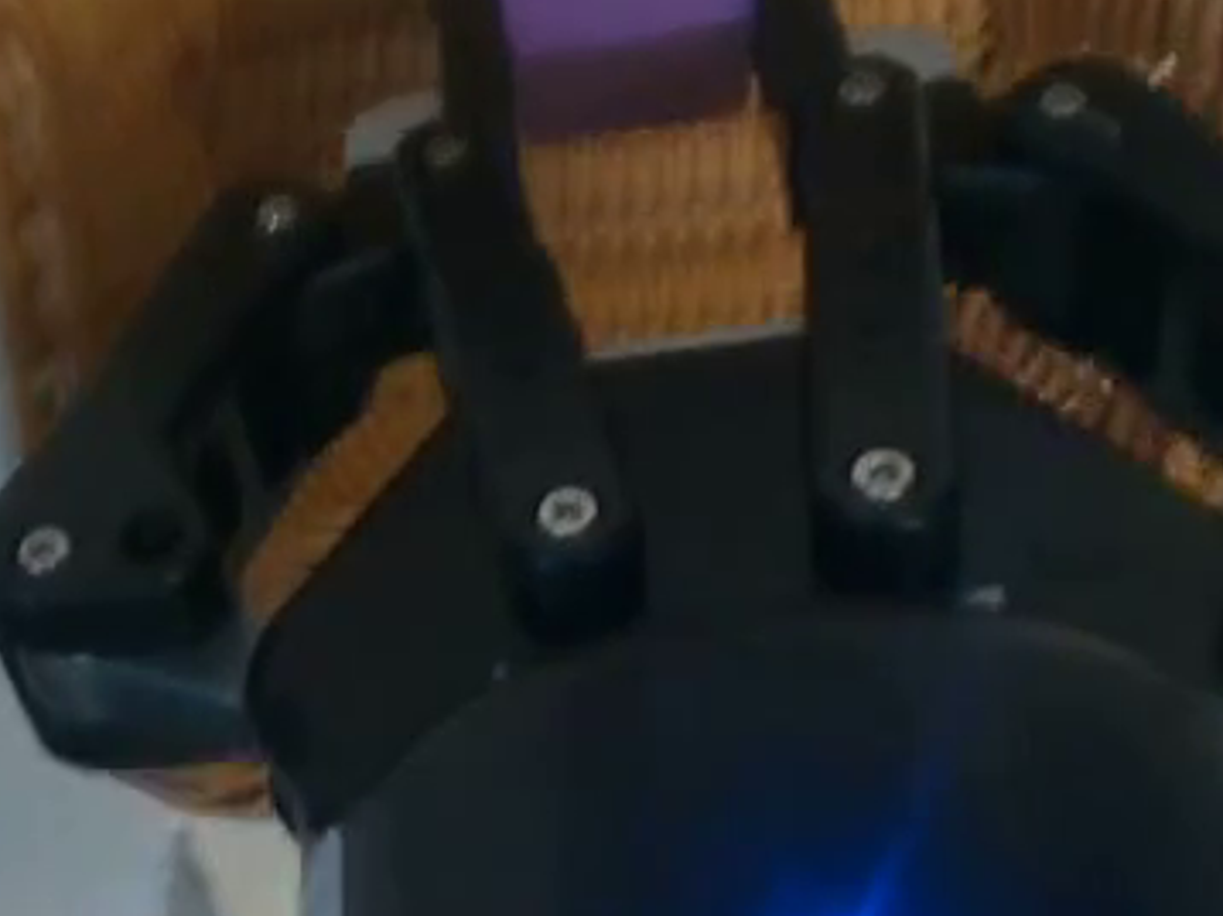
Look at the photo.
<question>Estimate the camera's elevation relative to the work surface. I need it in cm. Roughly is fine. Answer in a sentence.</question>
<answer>The camera is 32 cm above the work surface.</answer>
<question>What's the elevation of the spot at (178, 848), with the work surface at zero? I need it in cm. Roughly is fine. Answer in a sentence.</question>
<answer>Relative to the work surface, the height of the spot at (178, 848) is 0 cm.</answer>
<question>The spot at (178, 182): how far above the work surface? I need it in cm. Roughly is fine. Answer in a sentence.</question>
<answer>Relative to the work surface, the height of the spot at (178, 182) is 3 cm.</answer>
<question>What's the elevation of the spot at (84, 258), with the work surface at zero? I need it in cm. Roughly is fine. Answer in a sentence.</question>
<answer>The spot at (84, 258) is 6 cm above the work surface.</answer>
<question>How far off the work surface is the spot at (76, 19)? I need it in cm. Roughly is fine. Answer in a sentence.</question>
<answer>Relative to the work surface, the height of the spot at (76, 19) is 5 cm.</answer>
